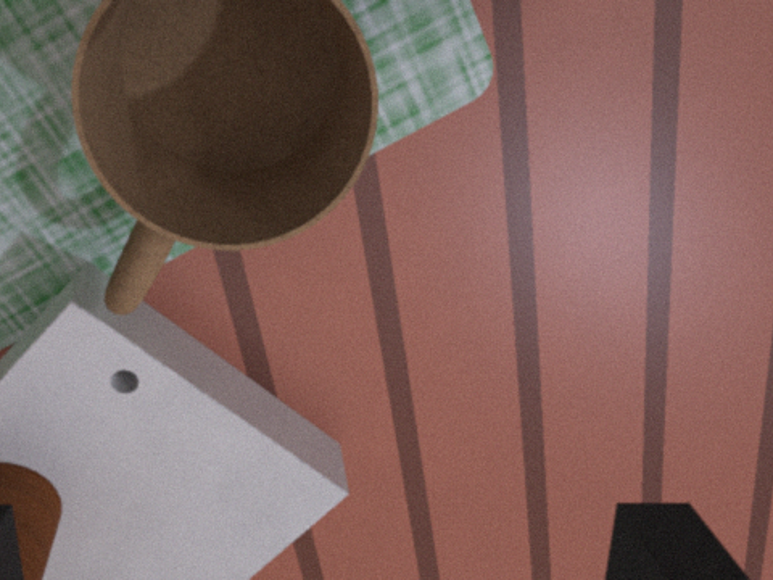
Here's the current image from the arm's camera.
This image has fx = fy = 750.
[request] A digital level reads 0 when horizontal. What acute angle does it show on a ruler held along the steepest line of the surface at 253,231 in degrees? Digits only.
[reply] 90
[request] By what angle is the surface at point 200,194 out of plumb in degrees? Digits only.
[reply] 2
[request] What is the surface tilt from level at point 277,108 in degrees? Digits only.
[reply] 0
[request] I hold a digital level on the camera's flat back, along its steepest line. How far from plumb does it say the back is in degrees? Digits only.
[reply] 61
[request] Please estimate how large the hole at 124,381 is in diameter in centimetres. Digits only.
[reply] 0.9
